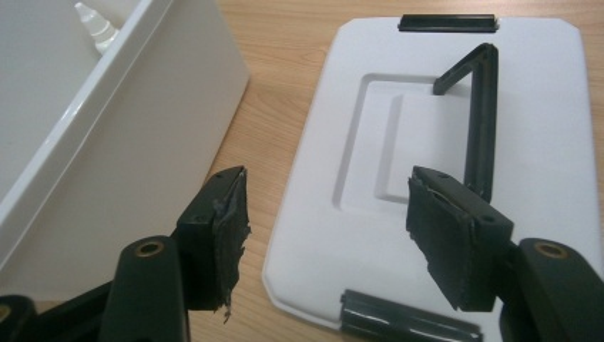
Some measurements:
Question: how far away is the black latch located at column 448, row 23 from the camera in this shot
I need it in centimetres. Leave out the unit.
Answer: 23.4

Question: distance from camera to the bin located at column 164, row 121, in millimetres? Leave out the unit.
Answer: 199

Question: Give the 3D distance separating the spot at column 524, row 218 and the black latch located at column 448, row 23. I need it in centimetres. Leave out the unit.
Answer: 15.4

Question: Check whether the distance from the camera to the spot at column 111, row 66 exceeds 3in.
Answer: Yes.

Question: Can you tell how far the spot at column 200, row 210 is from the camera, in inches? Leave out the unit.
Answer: 2.9

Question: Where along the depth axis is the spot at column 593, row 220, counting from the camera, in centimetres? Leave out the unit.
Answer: 16.1

